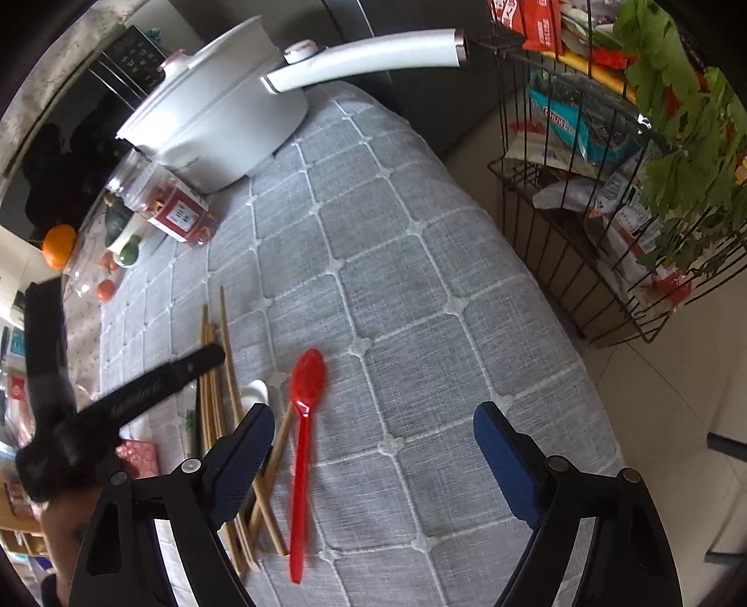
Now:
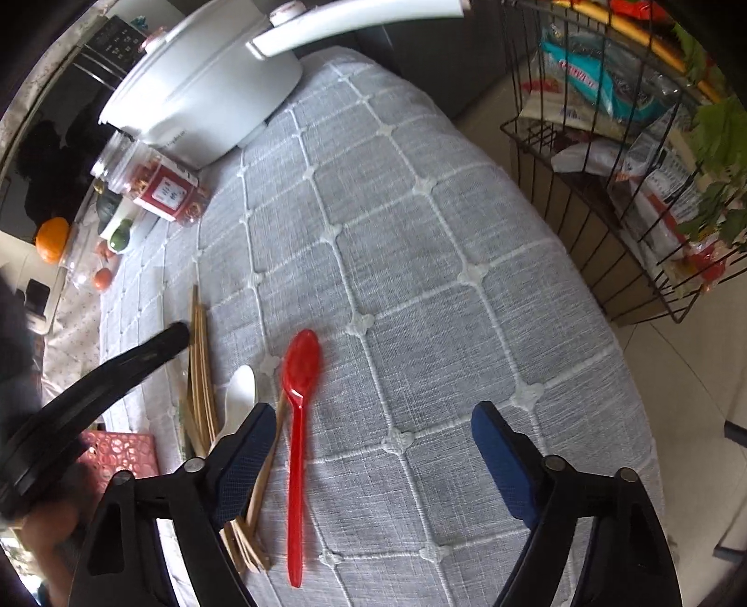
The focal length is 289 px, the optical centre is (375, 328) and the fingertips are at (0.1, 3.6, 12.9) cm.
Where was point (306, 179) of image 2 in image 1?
[312, 214]
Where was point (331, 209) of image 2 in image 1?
[335, 244]
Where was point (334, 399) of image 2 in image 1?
[336, 409]
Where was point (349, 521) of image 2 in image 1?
[348, 518]
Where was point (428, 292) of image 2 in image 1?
[418, 320]
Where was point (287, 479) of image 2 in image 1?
[292, 481]
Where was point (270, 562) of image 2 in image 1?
[271, 561]
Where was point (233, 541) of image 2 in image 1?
[236, 541]
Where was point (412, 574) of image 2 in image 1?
[404, 565]
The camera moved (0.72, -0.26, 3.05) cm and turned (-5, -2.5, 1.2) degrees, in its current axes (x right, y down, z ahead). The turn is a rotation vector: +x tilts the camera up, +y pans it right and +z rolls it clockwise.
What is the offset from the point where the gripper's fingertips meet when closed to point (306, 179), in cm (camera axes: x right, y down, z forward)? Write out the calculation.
In image 1: (312, 214)
Lens distortion: too large to triangulate
Depth by eye ≈ 21.1 cm
Right of the camera ≈ -5.8 cm
Down from the camera ≈ -12.4 cm
From the fingertips = (right, down, depth) − fingertips = (-5.8, -12.4, 21.1) − (0.1, 3.6, 12.9) = (-5.9, -16.0, 8.2) cm
Between the fingers? no
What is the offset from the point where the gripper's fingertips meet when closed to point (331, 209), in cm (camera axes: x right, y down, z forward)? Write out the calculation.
In image 1: (335, 244)
Lens distortion: too large to triangulate
Depth by eye ≈ 19.5 cm
Right of the camera ≈ -3.2 cm
Down from the camera ≈ -8.7 cm
From the fingertips = (right, down, depth) − fingertips = (-3.2, -8.7, 19.5) − (0.1, 3.6, 12.9) = (-3.3, -12.3, 6.6) cm
Between the fingers? no
